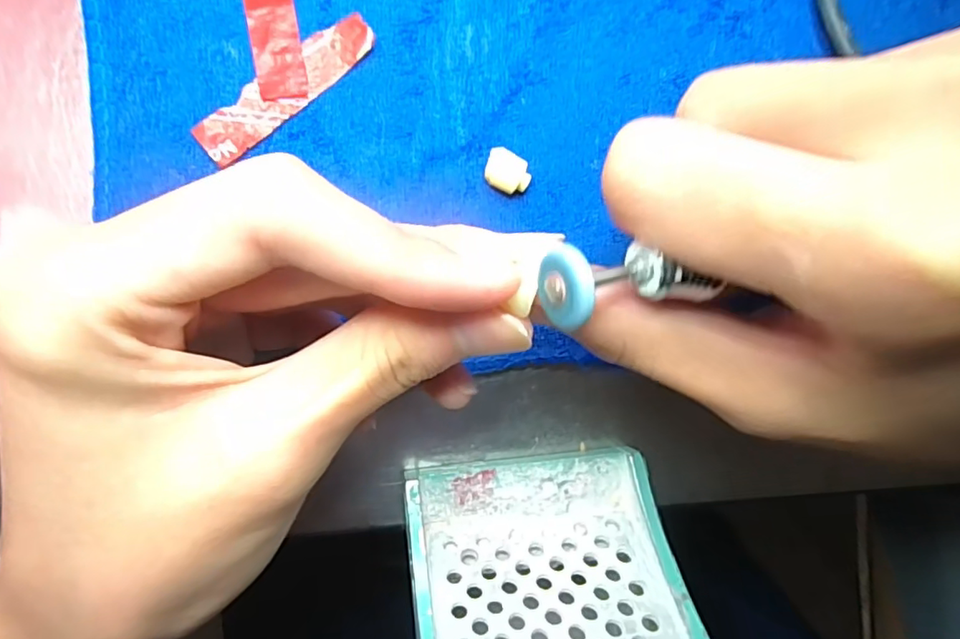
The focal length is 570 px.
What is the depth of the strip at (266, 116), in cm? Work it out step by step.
Opposite edges: (204, 152), (367, 24)
Real size ≈ 6.0 cm
Size in pixels = √((367 − 204)² + (152 − 24)²) = 207 px
Distance from the camera = focal length × real size / size in pixels = 570 × 6.0 / 207 = 16.5 cm
